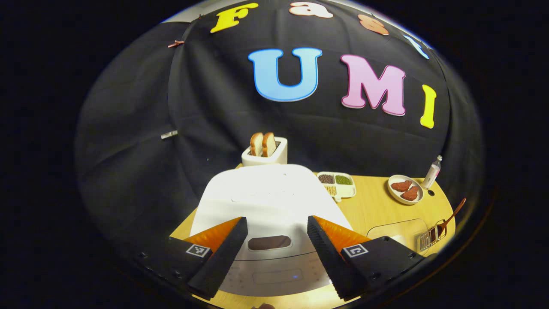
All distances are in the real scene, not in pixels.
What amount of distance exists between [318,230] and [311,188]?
0.17 m

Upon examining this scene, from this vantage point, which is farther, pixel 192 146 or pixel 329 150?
pixel 192 146

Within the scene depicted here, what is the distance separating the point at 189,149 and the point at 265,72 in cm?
59.2

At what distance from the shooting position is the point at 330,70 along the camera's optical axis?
411mm

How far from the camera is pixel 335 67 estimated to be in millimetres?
399

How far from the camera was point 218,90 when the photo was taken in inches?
20.77

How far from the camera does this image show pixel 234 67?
47.8 centimetres

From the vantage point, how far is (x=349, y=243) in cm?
7.7

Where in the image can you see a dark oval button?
(269,242)

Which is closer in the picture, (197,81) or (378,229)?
(378,229)

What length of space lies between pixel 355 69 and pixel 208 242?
2.253 ft

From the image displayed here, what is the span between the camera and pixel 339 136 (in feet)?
1.75

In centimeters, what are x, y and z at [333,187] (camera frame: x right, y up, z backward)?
(21.2, -12.3, -45.6)

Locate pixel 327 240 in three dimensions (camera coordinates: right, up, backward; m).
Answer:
(0.045, -0.079, -0.090)

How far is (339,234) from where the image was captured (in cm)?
9.6

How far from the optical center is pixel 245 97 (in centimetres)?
54.4

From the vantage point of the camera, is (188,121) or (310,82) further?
(188,121)

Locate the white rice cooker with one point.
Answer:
(267,202)

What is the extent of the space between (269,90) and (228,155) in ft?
1.36
